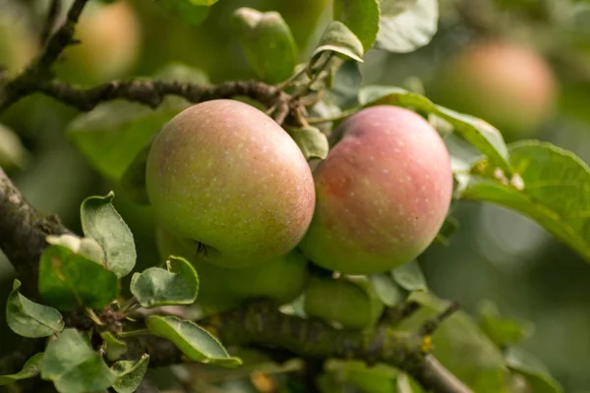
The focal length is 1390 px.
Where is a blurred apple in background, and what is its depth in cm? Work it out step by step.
Location: (499, 86)
Opposite edges: (437, 73), (555, 99)
Apparent size = √((555 - 437)² + (99 - 73)²) = 121 px
Real size ≈ 7.9 cm
Depth = focal length × real size / apparent size = 1390 × 7.9 / 121 = 90.8 cm
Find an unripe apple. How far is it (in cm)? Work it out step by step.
Location: (230, 184)
Opposite edges: (165, 125), (297, 243)
Apparent size = √((297 - 165)² + (243 - 125)²) = 177 px
Real size ≈ 6.2 cm
Depth = focal length × real size / apparent size = 1390 × 6.2 / 177 = 48.7 cm
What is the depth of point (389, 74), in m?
0.94
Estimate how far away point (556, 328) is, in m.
1.11
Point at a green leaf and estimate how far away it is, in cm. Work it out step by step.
Location: (454, 119)
Opposite edges: (368, 85), (507, 150)
Apparent size = √((507 - 368)² + (150 - 85)²) = 153 px
Real size ≈ 6.2 cm
Depth = focal length × real size / apparent size = 1390 × 6.2 / 153 = 56.3 cm
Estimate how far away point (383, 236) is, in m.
0.52
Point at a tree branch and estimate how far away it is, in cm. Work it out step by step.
Location: (157, 92)
Opposite edges: (0, 104), (283, 92)
Apparent size = √((283 - 0)² + (104 - 92)²) = 283 px
Real size ≈ 11.4 cm
Depth = focal length × real size / apparent size = 1390 × 11.4 / 283 = 56.0 cm
